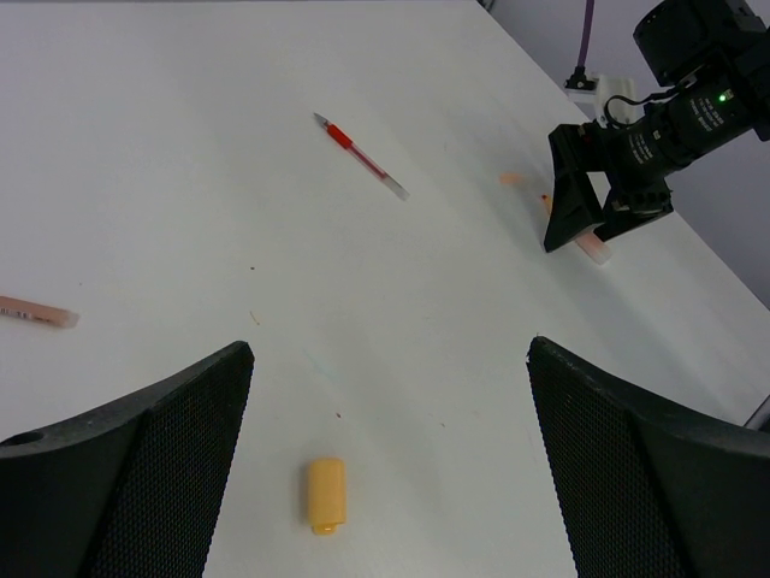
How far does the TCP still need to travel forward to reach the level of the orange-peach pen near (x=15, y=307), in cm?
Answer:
10.5
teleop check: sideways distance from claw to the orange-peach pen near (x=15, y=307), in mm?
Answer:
left: 244
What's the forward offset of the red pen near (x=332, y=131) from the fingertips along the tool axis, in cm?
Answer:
35.8
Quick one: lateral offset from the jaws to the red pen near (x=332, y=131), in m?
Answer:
left: 0.059
